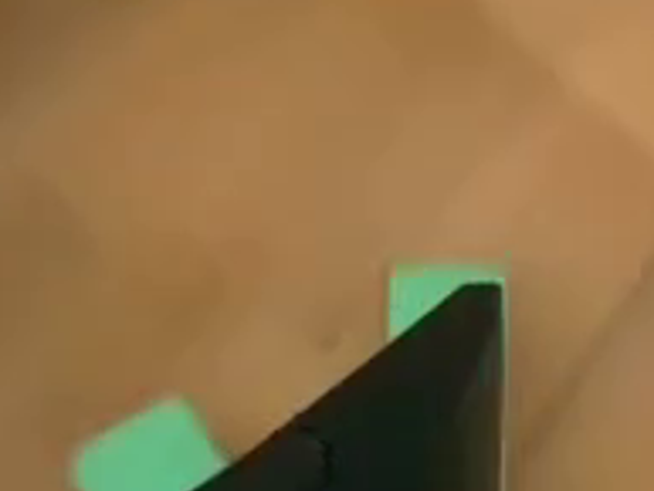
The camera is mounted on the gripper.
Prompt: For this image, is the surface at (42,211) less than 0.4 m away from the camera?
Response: yes

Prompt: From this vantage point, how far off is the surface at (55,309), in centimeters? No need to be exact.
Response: Its depth is about 22 cm.

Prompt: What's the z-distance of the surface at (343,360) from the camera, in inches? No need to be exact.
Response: The depth is 8 in.

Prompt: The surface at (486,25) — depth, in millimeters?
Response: Its depth is about 220 mm.

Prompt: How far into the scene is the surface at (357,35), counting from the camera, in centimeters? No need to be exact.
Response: 22 cm.

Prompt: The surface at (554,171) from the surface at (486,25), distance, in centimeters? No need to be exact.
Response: I get 3 cm.

